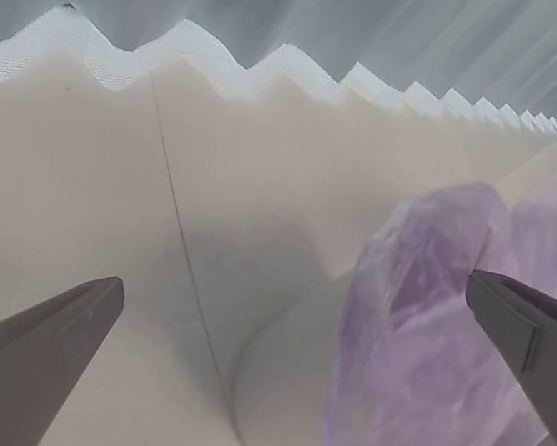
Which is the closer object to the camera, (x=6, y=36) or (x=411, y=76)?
(x=6, y=36)

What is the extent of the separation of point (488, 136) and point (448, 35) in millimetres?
468

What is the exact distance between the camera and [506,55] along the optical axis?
2.741 ft

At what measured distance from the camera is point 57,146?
0.39 meters

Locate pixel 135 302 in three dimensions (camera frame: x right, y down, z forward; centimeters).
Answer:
(-13.9, 8.3, 36.7)

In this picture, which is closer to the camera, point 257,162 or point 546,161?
point 257,162

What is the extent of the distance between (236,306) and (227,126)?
0.26 meters

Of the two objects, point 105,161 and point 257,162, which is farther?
point 257,162

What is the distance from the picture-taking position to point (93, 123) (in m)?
0.42

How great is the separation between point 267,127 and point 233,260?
0.23 m

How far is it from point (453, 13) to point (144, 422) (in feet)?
2.64

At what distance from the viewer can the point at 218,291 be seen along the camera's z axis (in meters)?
0.42

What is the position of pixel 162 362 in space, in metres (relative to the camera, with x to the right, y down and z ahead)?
(-0.108, 0.136, 0.355)

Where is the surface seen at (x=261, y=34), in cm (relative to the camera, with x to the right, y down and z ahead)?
(-2.8, -28.2, 51.0)

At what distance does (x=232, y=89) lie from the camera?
1.873ft

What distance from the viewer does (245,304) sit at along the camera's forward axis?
426 mm

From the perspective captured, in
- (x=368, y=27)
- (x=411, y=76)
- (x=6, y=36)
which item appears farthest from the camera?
(x=411, y=76)

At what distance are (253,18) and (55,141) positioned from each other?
33.2 cm

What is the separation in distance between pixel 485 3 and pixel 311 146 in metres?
0.47

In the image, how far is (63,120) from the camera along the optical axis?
40.2cm

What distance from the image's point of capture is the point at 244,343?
0.41 m

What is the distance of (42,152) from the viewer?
1.228ft

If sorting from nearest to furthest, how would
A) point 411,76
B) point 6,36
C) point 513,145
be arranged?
1. point 6,36
2. point 411,76
3. point 513,145
